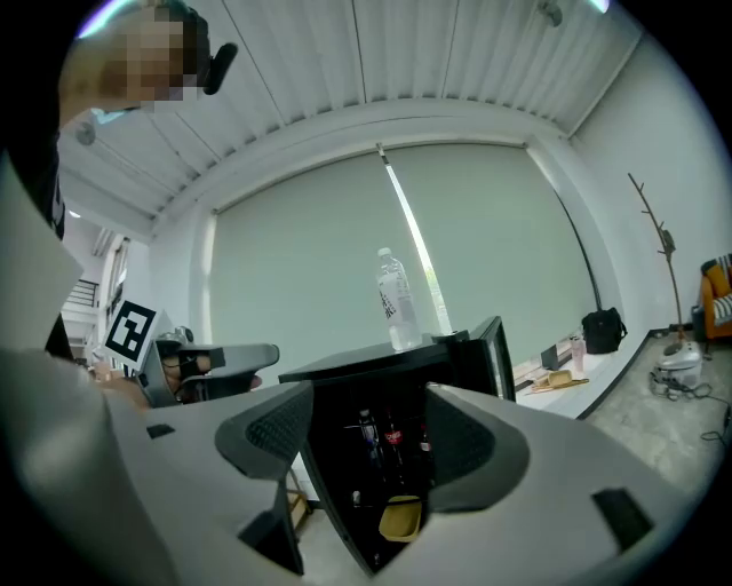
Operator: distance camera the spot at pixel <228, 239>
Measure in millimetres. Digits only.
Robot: 1316
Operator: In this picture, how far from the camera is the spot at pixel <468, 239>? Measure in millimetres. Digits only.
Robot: 1098
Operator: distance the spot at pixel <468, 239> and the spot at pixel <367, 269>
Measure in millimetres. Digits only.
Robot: 755
